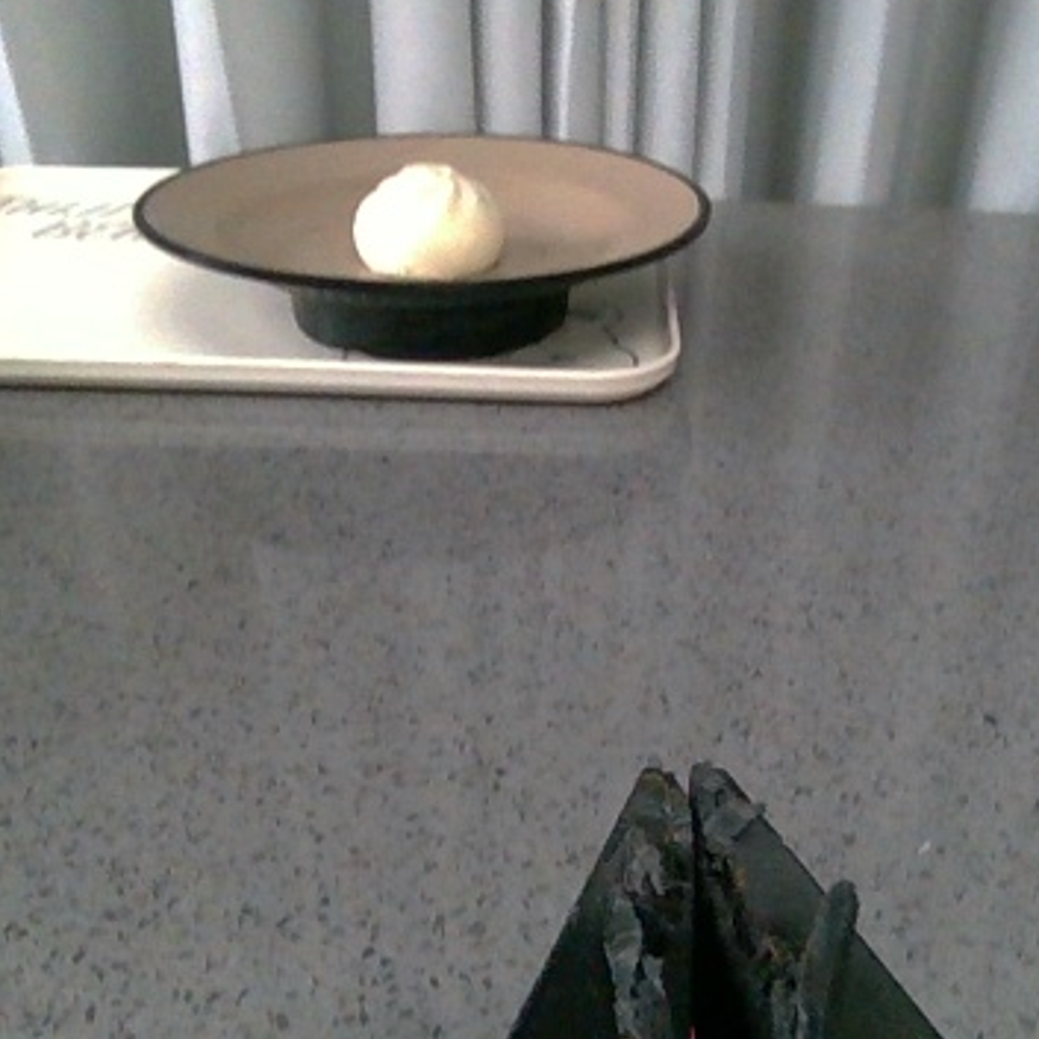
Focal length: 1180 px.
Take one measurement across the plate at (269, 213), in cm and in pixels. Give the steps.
Physical size ≈ 18.8 cm
Edge pixels: (157, 247), (684, 247)
Size in pixels = 684 − 157 = 527 px
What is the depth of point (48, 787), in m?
0.248
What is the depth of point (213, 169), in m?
0.510
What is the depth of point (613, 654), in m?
0.293
